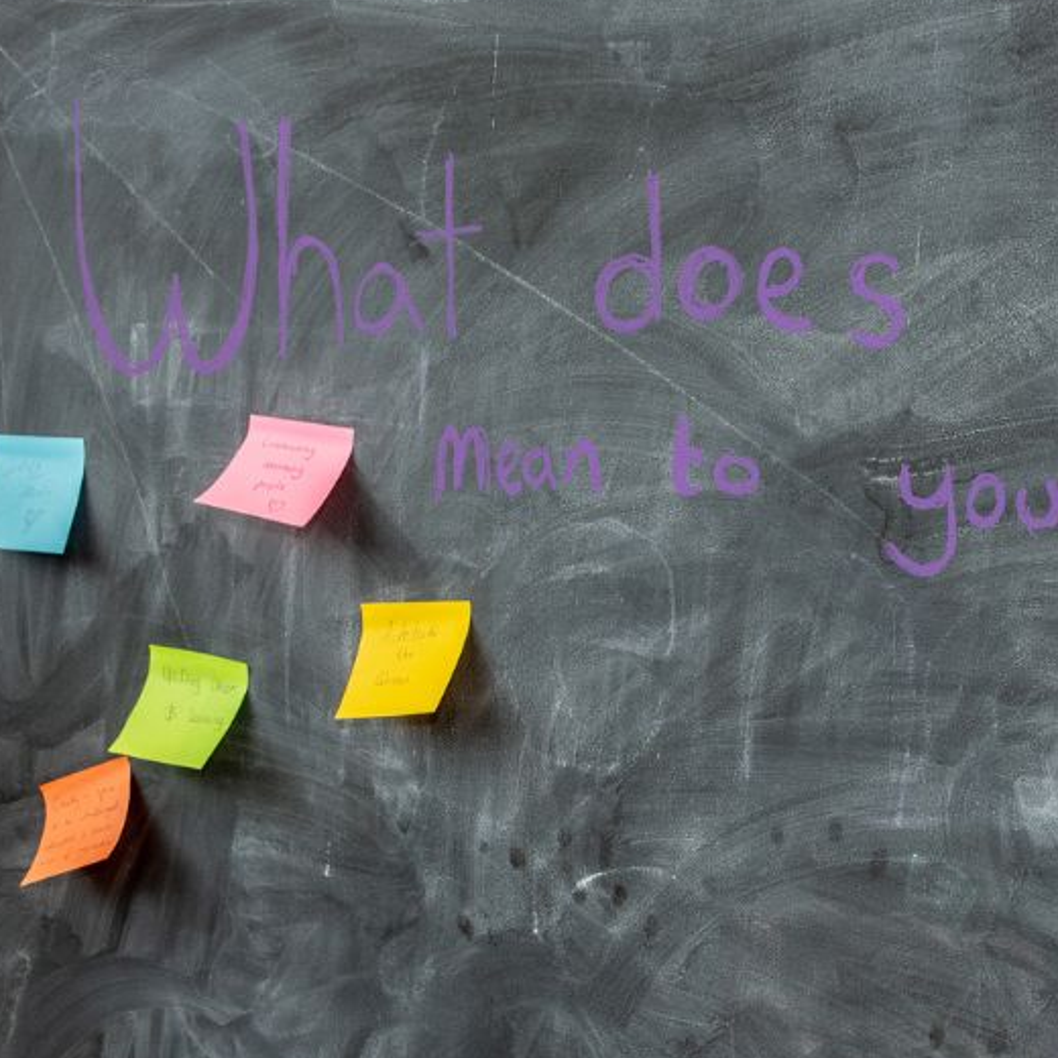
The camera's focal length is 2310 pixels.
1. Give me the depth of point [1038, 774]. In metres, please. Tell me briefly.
Around 1.20 m.
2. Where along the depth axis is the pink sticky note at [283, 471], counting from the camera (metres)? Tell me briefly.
Roughly 1.34 m.
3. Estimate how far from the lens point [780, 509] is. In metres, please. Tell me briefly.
1.24 m or so.
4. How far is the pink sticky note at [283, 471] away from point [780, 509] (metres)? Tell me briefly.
roughly 0.31 m
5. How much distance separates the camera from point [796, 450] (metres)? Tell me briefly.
Close to 1.24 m.
